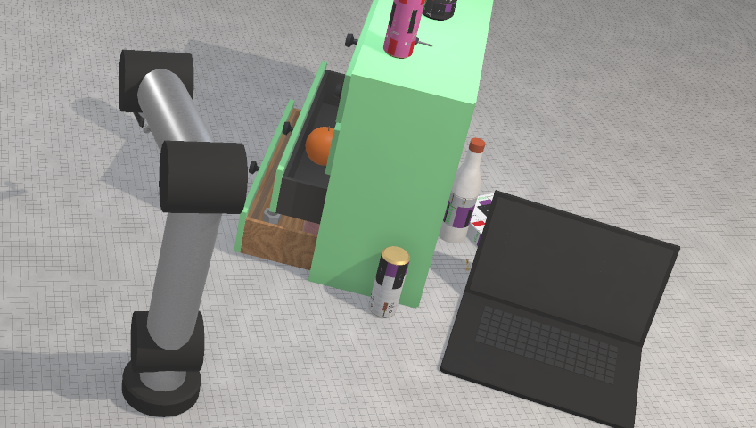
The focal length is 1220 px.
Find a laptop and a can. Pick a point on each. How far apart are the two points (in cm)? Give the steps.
Laptop: at (559, 309), depth ≈ 233.4 cm
Can: at (389, 282), depth ≈ 221.4 cm
Offset across the image ≈ 33.3 cm
Depth offset = 233.4 − 221.4 = 12.0 cm
Straight-line distance = √(offset across the image² + depth offset²) = √(33.3² + 12.0²) = 35.4 cm
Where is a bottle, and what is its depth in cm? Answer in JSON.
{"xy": [463, 195], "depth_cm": 243.6}
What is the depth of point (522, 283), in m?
2.329
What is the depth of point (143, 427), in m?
1.930
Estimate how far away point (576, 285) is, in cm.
230.9
